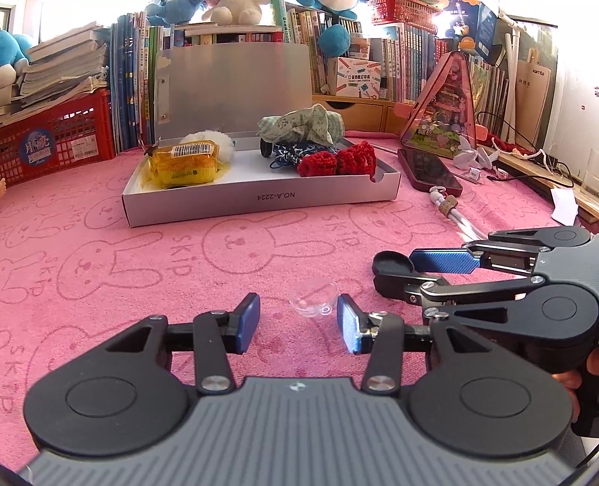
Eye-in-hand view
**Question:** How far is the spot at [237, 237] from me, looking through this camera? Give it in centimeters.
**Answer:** 23.8 centimeters.

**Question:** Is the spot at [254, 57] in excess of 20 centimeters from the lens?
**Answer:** Yes.

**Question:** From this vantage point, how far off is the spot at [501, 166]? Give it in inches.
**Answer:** 19.3 inches.

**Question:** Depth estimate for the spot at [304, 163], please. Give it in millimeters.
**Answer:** 308 millimeters.

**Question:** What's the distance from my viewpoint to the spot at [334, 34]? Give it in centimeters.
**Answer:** 50.2 centimeters.

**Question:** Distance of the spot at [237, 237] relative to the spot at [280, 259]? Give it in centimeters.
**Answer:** 4.8 centimeters.

